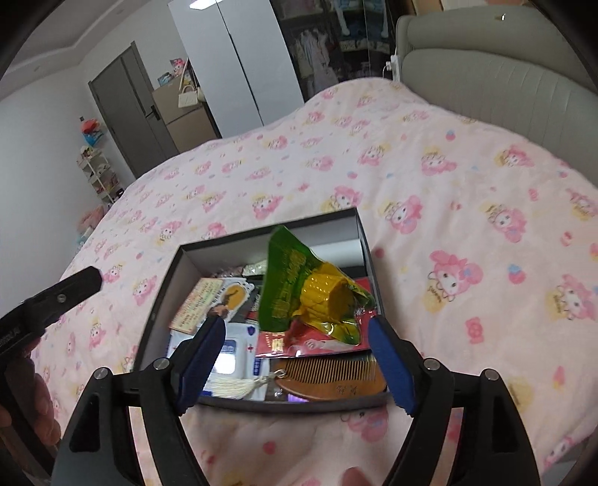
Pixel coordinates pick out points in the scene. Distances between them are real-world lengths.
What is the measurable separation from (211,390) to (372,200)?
16.89 inches

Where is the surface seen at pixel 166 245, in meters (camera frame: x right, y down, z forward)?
(-0.354, -0.027, 0.563)

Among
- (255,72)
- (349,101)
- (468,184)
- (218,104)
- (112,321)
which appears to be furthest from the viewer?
(218,104)

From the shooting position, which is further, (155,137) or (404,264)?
(155,137)

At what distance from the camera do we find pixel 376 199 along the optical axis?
43.5 centimetres

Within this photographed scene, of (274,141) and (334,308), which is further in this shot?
(274,141)

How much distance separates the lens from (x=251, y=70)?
138.0cm

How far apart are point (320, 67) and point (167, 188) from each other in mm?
1538

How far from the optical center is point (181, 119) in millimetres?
1677

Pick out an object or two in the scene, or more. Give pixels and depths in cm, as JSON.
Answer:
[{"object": "wooden comb", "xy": [336, 378], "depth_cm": 21.7}, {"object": "green-and-yellow corn packet", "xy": [314, 295], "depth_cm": 22.8}]

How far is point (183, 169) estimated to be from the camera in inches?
36.75

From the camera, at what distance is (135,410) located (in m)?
0.258

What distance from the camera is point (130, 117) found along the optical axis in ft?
6.164

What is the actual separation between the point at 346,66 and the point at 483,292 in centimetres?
199.8

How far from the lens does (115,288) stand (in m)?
0.496

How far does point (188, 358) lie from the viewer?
0.072m

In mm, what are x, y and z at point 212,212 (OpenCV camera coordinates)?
(-228, -118, 594)

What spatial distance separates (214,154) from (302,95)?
45.81 inches
